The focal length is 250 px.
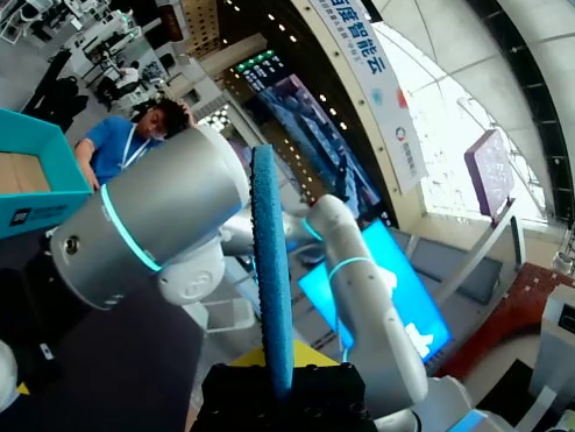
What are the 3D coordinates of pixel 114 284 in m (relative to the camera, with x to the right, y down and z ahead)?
(-0.144, 0.052, 0.162)

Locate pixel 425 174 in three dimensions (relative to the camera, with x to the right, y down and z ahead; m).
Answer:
(4.478, -1.484, 7.097)

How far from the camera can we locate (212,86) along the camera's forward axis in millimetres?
7212

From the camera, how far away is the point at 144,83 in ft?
17.469

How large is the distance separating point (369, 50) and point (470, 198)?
16.965ft

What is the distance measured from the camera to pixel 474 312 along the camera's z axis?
1889 mm

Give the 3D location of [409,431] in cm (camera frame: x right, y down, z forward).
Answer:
(23.5, 39.6, 28.6)

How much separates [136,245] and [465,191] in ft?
24.796

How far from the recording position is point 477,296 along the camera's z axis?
6.574 ft

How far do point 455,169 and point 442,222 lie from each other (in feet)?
5.365

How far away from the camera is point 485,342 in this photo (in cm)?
146.7

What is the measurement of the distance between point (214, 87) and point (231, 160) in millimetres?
8590

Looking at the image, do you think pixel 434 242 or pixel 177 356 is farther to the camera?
pixel 434 242

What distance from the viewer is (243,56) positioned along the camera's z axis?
23.566 ft

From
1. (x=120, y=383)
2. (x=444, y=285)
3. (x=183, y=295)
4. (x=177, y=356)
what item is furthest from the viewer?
(x=444, y=285)

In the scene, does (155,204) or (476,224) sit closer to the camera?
(155,204)

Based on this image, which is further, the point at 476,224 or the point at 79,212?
the point at 476,224

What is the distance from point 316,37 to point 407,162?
4.677m

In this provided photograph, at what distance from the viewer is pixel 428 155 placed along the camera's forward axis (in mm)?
6707

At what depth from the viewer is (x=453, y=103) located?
5.199m

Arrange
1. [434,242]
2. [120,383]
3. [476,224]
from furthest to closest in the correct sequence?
[476,224], [434,242], [120,383]

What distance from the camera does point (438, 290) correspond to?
1702mm

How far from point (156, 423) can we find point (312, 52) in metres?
8.290
